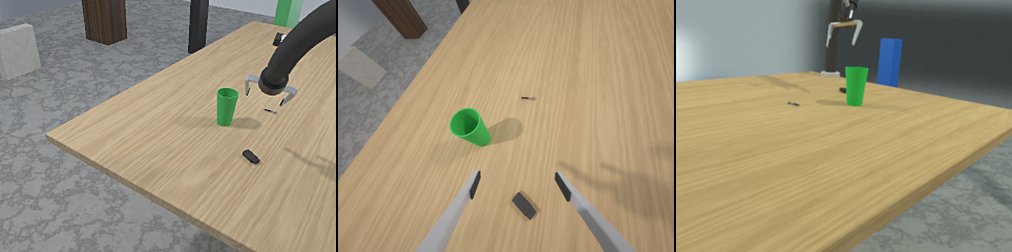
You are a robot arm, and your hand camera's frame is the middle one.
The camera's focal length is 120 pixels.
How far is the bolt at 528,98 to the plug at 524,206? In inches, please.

11.2 inches

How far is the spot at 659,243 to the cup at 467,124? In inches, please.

17.0 inches

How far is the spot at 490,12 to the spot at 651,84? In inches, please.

30.6 inches

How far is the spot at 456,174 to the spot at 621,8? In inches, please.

34.4 inches

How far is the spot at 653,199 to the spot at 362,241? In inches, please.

25.8 inches

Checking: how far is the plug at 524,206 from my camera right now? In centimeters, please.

25.5 centimeters

